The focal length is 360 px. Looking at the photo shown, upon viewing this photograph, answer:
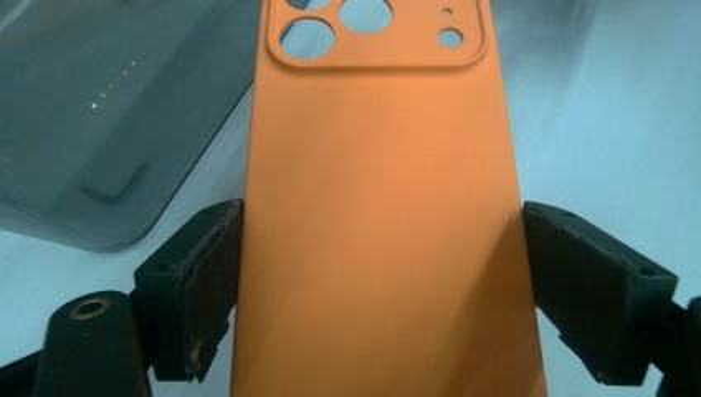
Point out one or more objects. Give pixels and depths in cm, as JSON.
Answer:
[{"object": "orange phone case", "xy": [381, 215], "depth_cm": 8.6}]

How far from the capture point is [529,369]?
7.8 centimetres

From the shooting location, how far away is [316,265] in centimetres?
8.3

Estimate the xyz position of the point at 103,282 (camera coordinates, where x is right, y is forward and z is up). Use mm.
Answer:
(-99, 142, -33)

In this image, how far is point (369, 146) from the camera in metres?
0.091

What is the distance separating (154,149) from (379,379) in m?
0.139

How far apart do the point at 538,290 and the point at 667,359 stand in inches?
1.06

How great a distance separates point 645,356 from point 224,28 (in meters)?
0.202

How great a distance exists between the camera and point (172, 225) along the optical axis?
0.151 metres

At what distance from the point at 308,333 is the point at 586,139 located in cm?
17.3

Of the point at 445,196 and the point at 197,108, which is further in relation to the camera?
the point at 197,108

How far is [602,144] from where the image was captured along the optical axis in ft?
0.586

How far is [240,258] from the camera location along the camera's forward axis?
0.084m

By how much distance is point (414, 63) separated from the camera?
0.096m

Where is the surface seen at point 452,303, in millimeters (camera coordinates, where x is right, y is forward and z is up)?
(23, 81, -24)

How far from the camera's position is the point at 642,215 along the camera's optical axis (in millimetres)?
169

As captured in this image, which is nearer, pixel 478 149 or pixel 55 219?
pixel 478 149

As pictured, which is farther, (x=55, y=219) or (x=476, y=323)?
(x=55, y=219)
